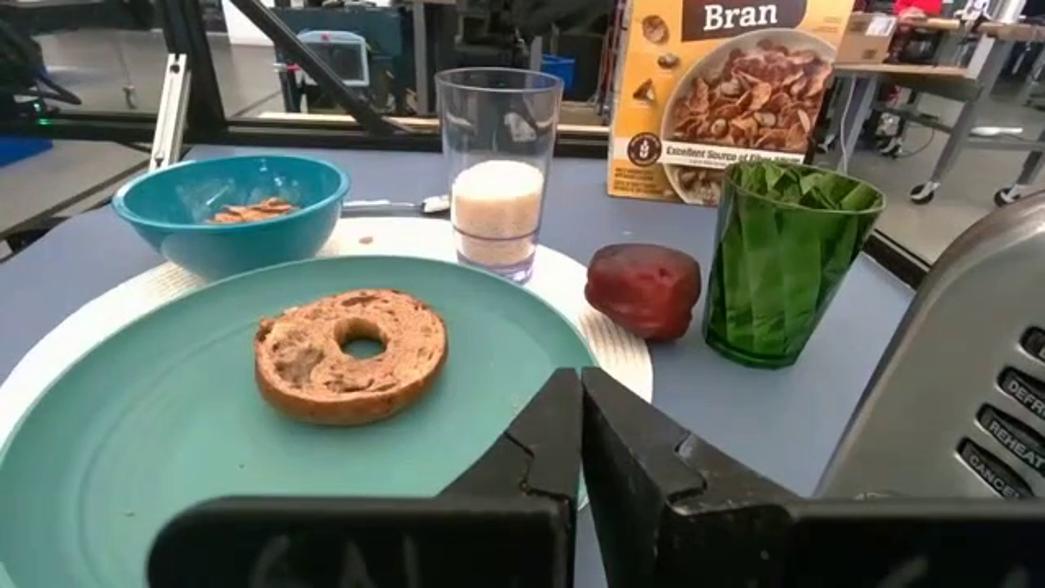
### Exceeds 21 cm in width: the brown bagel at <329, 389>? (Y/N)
N

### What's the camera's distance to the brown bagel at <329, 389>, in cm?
It's about 25.2 cm away.

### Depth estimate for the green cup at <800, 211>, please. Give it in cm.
Around 27.4 cm.

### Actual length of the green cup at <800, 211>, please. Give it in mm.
Roughly 129 mm.

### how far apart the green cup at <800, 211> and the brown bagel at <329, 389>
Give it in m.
Around 0.256 m.

